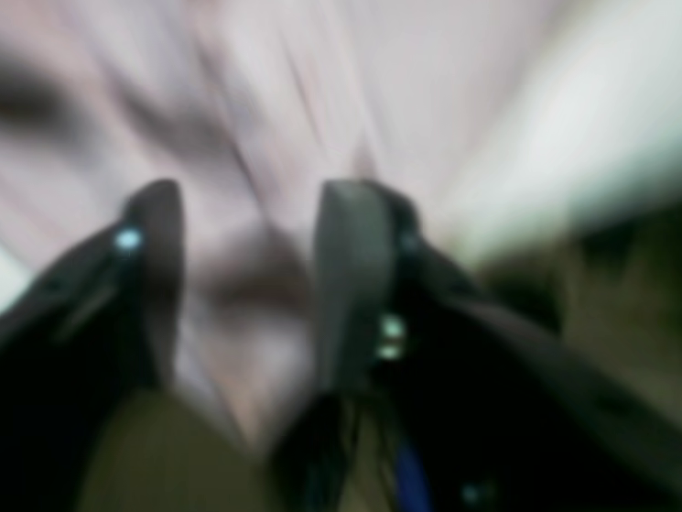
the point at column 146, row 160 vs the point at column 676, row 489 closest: The point at column 676, row 489.
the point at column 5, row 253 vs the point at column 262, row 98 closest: The point at column 5, row 253.
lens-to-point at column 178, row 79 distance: 16.0 cm.
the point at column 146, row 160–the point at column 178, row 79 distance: 3.0 cm.
